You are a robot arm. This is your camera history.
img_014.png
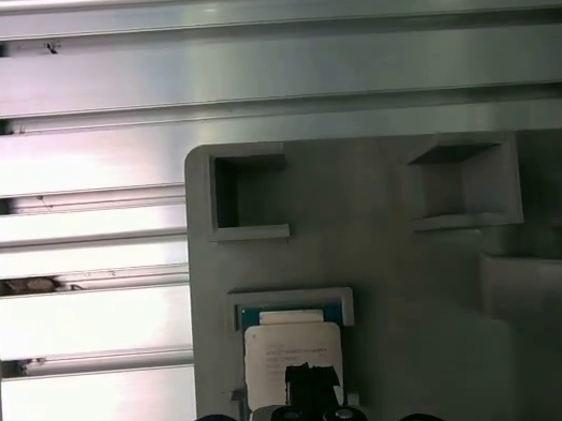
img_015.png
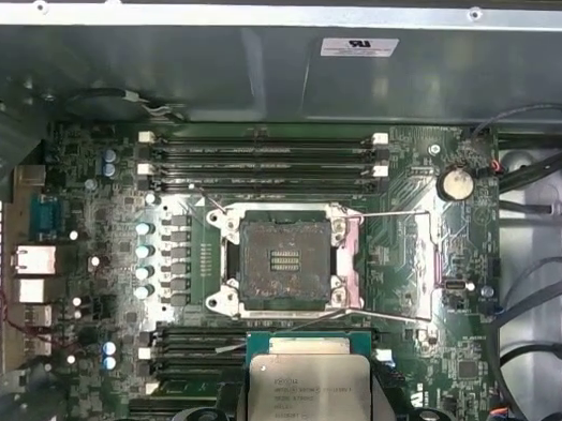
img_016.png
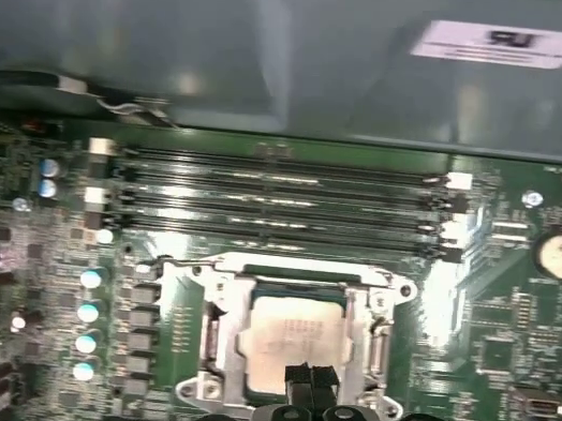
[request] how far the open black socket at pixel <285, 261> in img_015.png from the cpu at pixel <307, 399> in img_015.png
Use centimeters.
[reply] 13.9 cm
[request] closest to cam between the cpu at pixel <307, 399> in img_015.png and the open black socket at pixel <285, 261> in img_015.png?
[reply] The cpu
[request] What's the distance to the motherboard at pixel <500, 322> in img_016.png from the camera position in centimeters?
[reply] 19.2 cm
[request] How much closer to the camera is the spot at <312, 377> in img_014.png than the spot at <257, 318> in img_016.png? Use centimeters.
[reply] 3.7 cm
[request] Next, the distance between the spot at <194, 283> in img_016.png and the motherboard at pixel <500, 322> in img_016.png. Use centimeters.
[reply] 14.2 cm
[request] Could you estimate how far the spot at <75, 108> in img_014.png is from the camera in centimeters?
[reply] 21.3 cm
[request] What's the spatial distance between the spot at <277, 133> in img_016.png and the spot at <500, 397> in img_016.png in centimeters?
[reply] 16.0 cm
